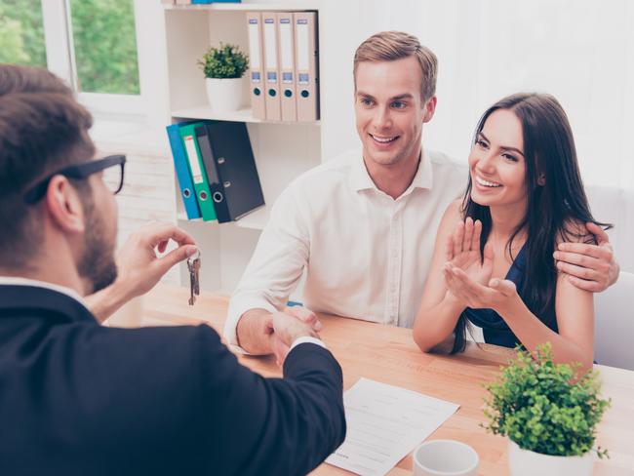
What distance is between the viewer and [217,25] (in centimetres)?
318

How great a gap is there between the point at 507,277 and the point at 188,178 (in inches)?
62.7

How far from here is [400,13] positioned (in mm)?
2682

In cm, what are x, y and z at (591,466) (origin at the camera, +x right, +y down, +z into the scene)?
(40, 33, 109)

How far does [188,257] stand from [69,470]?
80 cm

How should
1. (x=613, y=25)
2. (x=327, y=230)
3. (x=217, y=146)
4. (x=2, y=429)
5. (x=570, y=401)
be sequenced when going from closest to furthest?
(x=2, y=429)
(x=570, y=401)
(x=327, y=230)
(x=613, y=25)
(x=217, y=146)

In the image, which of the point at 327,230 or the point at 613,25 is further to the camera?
the point at 613,25

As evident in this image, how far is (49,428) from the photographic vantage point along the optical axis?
749 mm

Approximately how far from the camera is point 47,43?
3.88 meters

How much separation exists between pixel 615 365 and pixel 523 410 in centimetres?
96

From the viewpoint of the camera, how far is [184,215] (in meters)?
3.13

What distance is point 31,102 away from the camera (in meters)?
0.87

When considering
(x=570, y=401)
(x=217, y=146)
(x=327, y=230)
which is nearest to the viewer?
(x=570, y=401)

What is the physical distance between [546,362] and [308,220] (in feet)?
3.33

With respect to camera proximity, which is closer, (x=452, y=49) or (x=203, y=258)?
(x=452, y=49)

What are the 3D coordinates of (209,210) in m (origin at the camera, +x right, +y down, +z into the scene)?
(-0.44, -0.11, 3.05)

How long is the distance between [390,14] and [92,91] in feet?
6.20

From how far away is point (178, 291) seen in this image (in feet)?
6.59

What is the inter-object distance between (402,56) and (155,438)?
1480 millimetres

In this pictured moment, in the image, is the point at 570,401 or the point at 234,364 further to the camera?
the point at 570,401

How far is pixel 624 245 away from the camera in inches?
99.1

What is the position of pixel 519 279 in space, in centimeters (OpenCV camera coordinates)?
(49, 10, 179)

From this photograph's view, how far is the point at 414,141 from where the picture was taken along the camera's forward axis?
2055 mm
